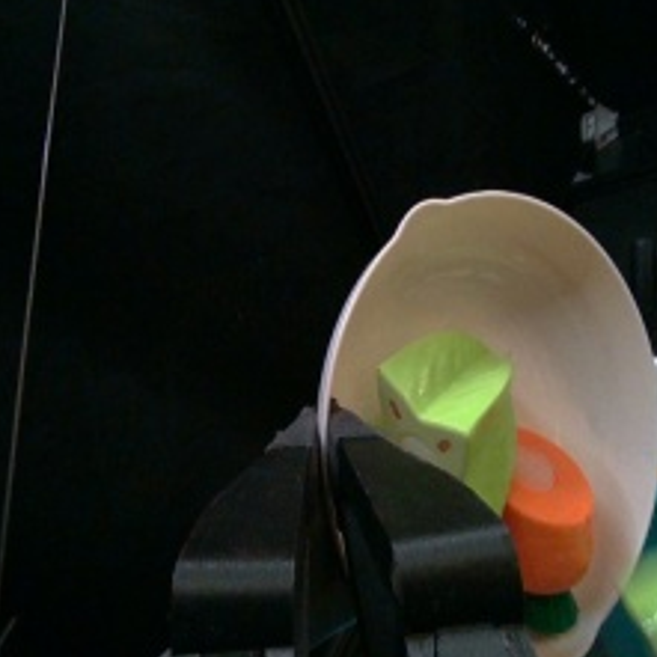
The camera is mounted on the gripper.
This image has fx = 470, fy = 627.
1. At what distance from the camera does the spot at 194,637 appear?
roughly 6.7 cm
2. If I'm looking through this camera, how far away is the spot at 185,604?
roughly 6.8 cm
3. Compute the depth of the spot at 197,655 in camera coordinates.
roughly 6.7 cm
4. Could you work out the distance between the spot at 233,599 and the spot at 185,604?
roughly 0.7 cm
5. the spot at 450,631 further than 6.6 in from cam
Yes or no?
no
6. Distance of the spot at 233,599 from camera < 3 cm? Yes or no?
no
